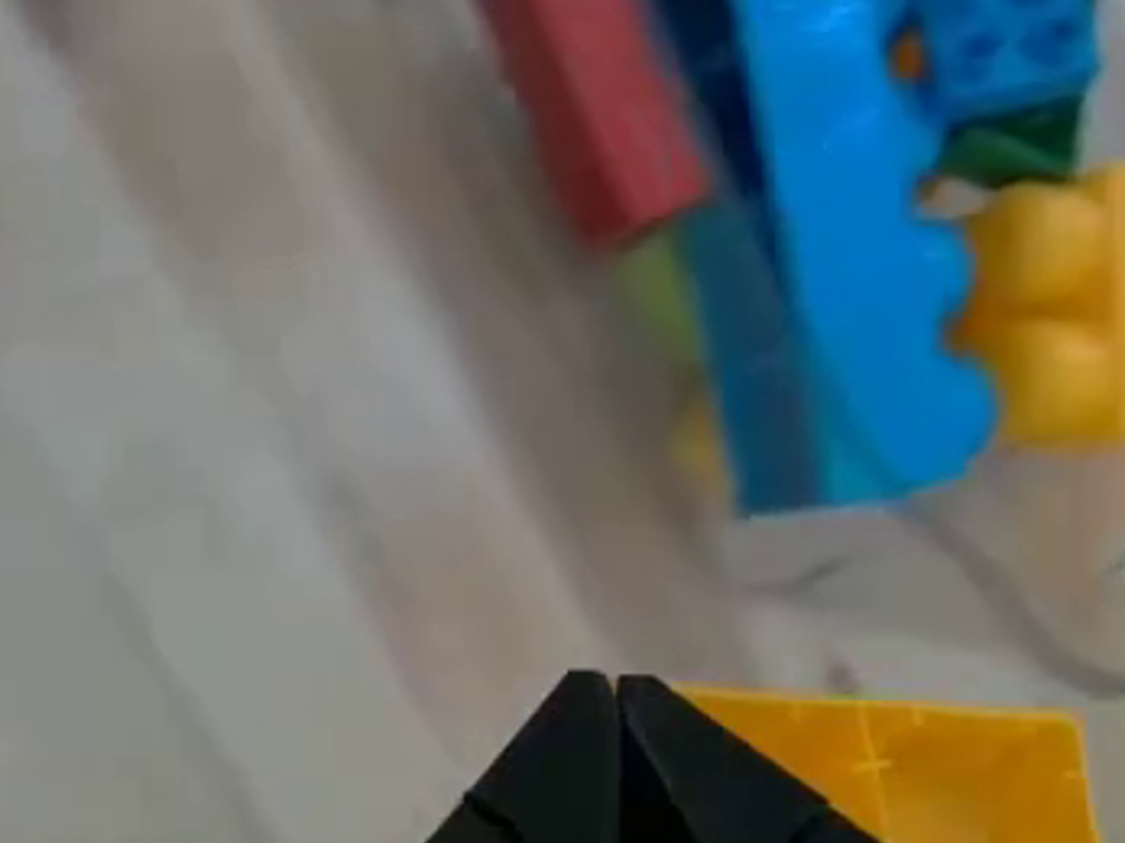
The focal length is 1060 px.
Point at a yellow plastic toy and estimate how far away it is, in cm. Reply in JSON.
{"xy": [1094, 322], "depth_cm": 24.3}
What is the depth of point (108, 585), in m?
0.224
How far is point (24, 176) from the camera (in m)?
0.222
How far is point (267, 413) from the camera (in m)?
0.237
